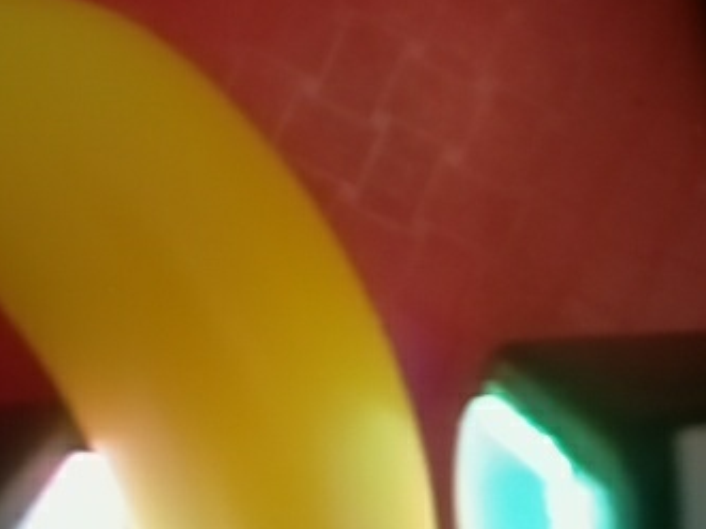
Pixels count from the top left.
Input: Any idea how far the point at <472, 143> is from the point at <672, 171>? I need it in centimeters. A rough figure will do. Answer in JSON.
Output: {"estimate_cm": 2}
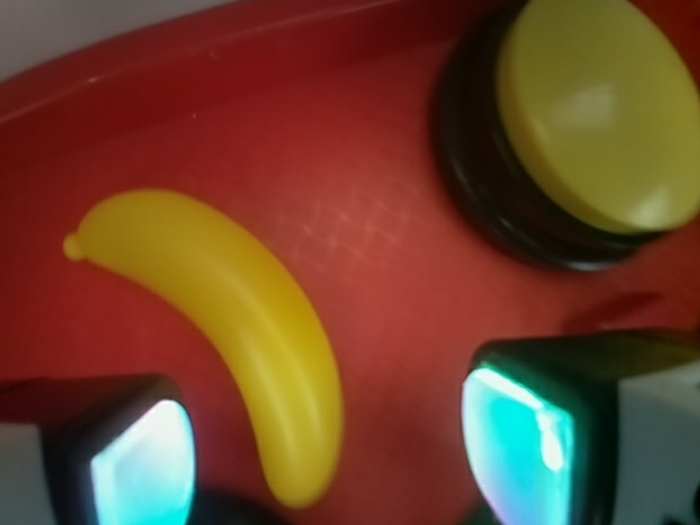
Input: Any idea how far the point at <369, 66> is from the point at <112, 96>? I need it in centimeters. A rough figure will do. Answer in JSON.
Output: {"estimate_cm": 7}
